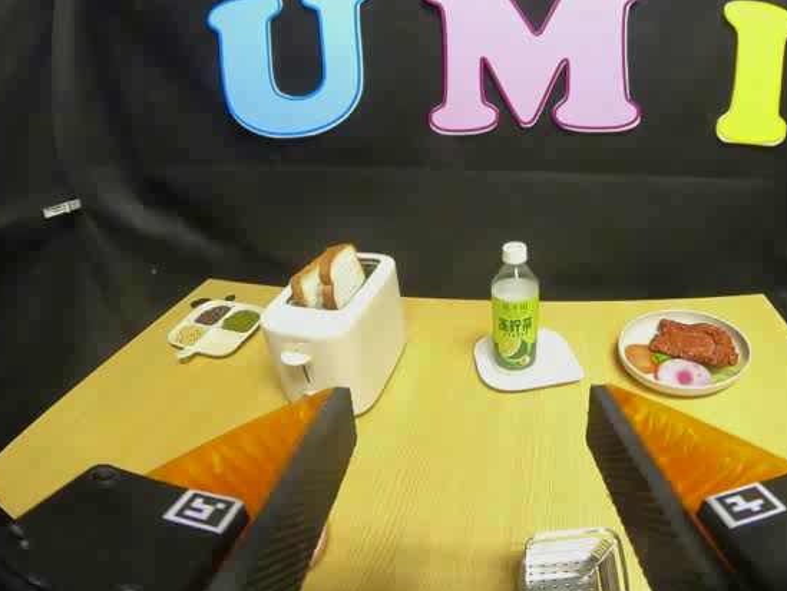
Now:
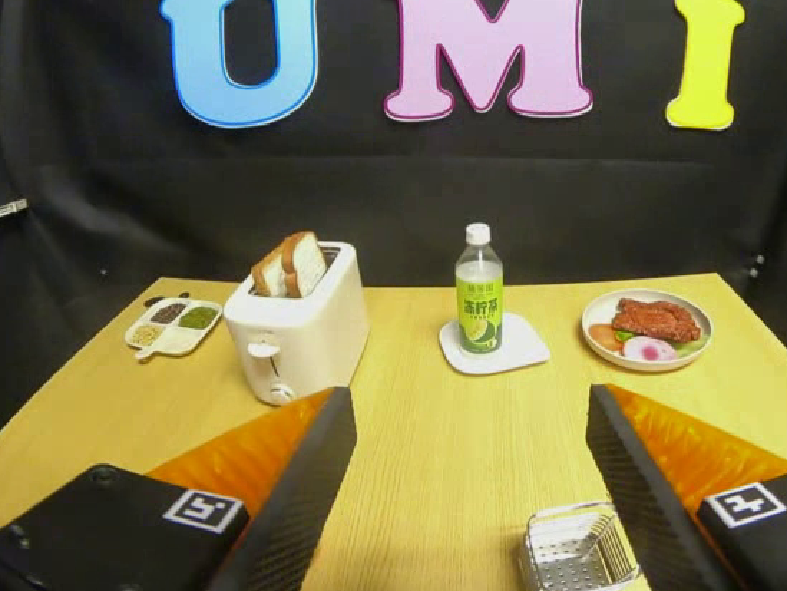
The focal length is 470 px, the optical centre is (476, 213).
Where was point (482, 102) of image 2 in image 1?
[527, 116]
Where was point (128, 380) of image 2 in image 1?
[167, 379]
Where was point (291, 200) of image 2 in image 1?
[338, 208]
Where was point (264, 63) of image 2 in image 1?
[310, 75]
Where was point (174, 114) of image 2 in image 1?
[223, 122]
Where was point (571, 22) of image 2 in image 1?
[617, 34]
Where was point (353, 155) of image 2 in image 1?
[399, 166]
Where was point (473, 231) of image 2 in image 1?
[510, 250]
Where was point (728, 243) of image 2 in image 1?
[778, 264]
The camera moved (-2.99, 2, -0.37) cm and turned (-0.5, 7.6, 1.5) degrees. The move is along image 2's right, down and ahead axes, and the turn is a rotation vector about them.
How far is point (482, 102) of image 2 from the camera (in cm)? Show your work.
In image 1: (527, 116)
Lens distortion: too large to triangulate
Estimated depth ≈ 77.2 cm
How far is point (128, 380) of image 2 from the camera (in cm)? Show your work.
In image 1: (167, 379)
Lens distortion: too large to triangulate
Estimated depth ≈ 52.1 cm
